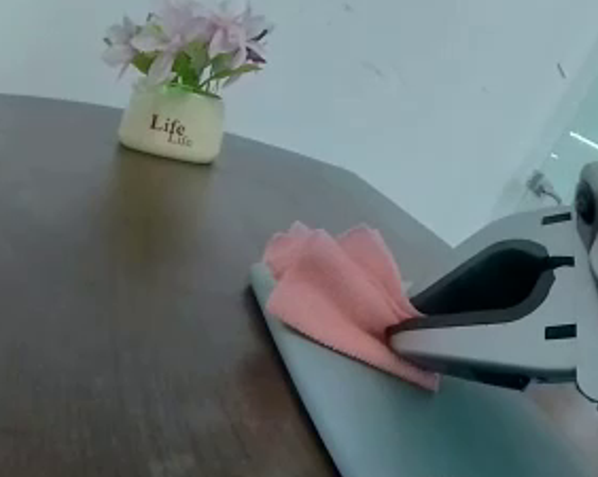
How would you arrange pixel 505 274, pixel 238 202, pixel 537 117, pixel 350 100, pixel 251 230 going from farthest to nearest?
pixel 537 117, pixel 350 100, pixel 238 202, pixel 251 230, pixel 505 274

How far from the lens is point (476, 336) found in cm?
11.9

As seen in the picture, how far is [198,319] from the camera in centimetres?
18.5

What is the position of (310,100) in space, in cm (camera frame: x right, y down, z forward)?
(1.3, -30.6, 75.0)

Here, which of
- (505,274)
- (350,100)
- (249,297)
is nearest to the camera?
(505,274)

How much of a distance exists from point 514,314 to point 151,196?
1.010 feet

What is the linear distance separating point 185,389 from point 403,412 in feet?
0.339

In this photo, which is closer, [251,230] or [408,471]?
[408,471]

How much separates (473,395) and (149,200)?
304 millimetres

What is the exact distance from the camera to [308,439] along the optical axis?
12.7 cm

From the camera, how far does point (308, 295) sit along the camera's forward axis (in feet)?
0.543

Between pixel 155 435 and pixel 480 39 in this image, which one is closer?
pixel 155 435

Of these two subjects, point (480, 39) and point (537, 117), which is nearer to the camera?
point (480, 39)

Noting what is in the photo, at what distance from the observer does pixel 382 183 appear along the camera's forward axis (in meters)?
0.925

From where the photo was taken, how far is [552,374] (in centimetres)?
8.2

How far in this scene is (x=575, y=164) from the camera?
47.33 inches

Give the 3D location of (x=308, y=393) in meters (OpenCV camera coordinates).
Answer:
(0.001, 0.069, 0.138)

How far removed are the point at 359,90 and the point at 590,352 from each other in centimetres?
80.6

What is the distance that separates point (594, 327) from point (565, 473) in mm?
128

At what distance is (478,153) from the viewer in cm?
100.9

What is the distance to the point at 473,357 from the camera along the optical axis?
0.375 ft

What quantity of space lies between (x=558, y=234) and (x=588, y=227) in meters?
0.027

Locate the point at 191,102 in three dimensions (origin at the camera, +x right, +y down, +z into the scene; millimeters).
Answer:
(-130, -158, 405)
